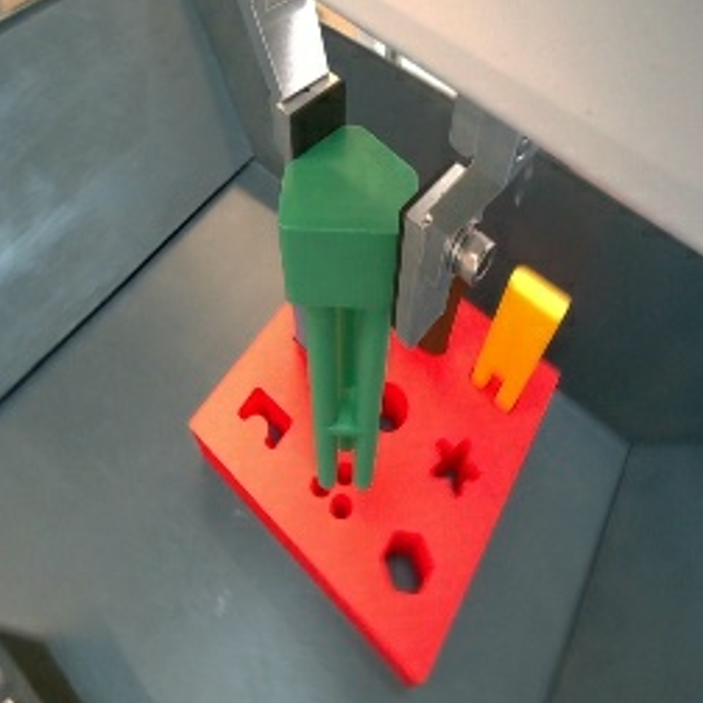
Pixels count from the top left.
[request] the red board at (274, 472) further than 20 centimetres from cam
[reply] yes
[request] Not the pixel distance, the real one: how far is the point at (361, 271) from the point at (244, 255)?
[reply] 38 centimetres
